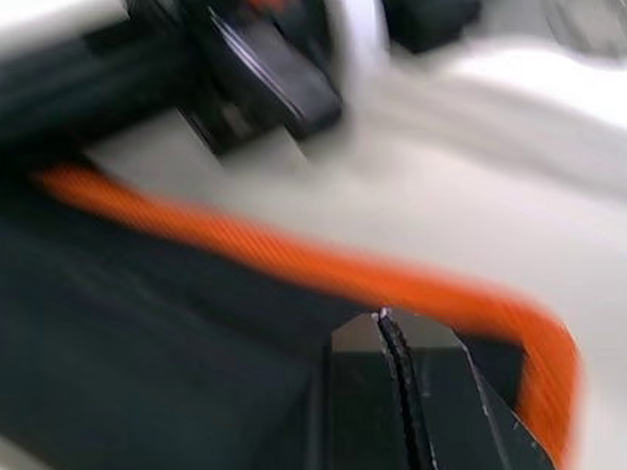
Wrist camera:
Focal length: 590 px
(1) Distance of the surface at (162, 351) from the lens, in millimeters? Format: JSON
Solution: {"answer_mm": 110}
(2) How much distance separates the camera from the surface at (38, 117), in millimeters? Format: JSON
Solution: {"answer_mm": 140}
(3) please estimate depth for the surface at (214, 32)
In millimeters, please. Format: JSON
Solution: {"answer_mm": 140}
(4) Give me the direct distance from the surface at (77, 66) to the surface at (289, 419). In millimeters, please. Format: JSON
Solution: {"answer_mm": 111}
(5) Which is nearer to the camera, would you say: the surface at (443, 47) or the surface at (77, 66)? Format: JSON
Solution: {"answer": "surface at (77, 66)"}
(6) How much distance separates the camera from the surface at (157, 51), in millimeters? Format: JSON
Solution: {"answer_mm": 150}
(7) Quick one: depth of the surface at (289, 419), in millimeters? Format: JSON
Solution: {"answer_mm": 68}
